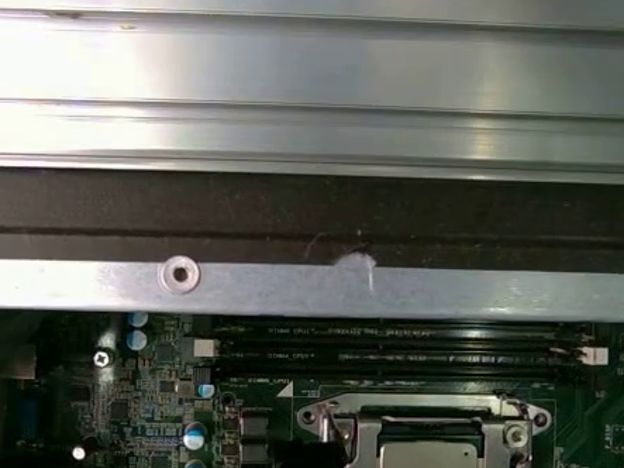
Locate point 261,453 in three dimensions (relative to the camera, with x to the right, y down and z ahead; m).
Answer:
(-0.020, 0.085, 0.211)

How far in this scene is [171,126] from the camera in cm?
24.9

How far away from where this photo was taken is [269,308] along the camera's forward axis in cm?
7.3

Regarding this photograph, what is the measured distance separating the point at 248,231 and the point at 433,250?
0.03 metres

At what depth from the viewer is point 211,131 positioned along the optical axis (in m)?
0.25

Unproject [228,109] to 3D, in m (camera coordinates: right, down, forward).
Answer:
(-0.037, -0.056, 0.249)

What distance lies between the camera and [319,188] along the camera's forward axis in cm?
7.4

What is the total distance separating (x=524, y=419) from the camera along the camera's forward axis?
225mm

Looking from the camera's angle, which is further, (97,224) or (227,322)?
(227,322)

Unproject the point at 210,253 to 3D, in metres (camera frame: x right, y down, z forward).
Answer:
(-0.013, 0.003, 0.073)

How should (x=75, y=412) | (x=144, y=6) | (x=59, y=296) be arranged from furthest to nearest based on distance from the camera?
(x=144, y=6)
(x=75, y=412)
(x=59, y=296)

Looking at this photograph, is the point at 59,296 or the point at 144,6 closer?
the point at 59,296

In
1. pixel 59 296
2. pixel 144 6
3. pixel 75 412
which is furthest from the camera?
pixel 144 6

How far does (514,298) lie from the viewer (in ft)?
0.25

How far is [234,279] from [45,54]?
0.22 meters

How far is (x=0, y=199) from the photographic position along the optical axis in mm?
70

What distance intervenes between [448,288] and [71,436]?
0.623 feet

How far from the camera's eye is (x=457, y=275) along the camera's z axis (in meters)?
0.08

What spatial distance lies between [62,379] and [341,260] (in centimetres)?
17.9

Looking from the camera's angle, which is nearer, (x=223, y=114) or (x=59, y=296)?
(x=59, y=296)

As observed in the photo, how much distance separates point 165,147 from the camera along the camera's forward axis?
0.25m

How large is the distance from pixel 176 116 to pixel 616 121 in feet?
0.66

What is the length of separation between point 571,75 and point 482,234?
22.2 centimetres
